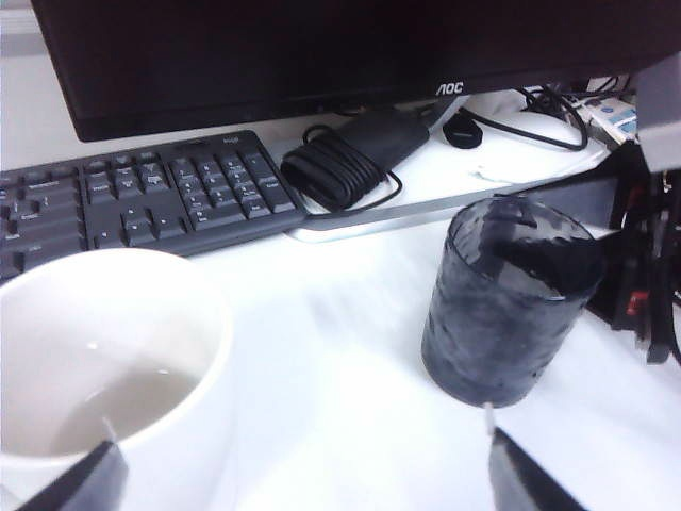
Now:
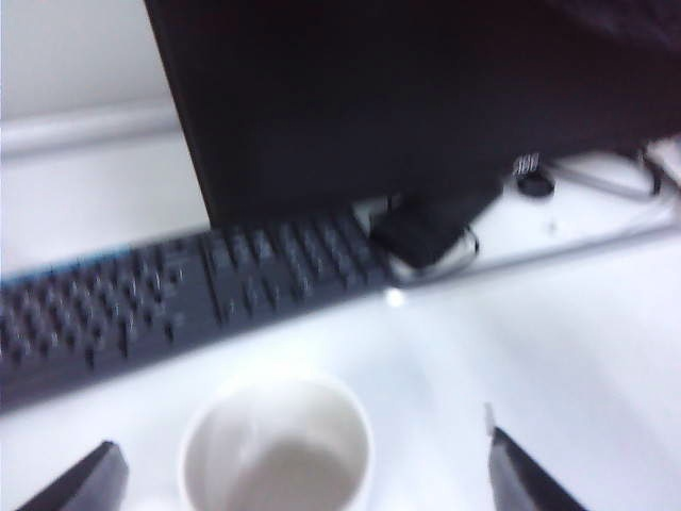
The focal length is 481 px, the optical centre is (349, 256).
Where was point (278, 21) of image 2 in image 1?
out of view
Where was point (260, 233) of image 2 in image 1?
[150, 166]
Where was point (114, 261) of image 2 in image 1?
out of view
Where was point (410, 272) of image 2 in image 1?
[325, 213]
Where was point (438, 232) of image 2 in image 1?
[357, 169]
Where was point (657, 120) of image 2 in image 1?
[584, 53]
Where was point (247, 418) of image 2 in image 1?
[76, 329]
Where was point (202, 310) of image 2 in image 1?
[66, 241]
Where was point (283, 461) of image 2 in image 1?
[140, 398]
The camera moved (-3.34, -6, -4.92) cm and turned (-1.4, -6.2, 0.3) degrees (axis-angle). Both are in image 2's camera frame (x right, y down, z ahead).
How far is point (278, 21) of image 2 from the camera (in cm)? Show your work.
Same point in image 1: out of view, so can't triangulate
Estimated depth ≈ 27.3 cm
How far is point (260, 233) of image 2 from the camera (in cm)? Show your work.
Same point in image 1: (150, 166)
Lens distortion: small
Corrected for the turn = (150, 166) rotated by (1.4, 6.2, -0.3) degrees = (207, 158)
Shift in y = 158 − 233 = -75 px
Pixels from centre = 158 − 256 = -98 px
Depth = (focal length × move down − pixels from centre × move ahead) ÷ shift = (481 × (-6) − (-98) × (-4.92)) ÷ (-75) = (-2886 − 482.16) ÷ (-75) = -3368.16 ÷ (-75) = 44.9 cm
